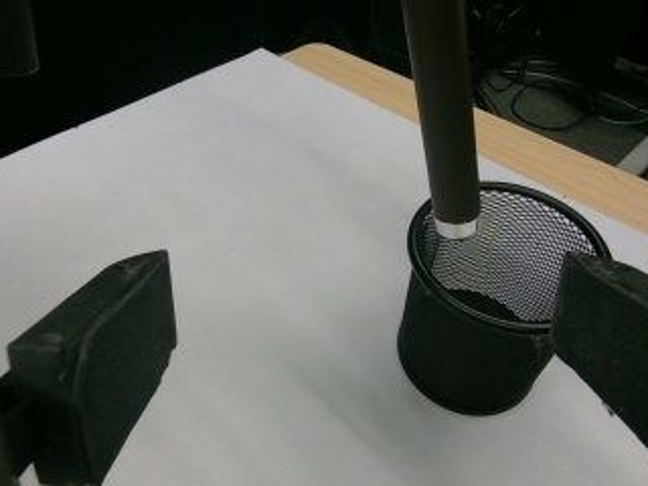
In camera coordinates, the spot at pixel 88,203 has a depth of 0.372 m.
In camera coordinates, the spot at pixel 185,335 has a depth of 0.286 m.
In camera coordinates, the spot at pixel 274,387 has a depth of 0.260 m.
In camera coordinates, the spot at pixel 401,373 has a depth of 0.264 m.
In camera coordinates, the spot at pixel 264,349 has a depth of 0.277 m.
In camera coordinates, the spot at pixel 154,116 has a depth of 0.457 m.
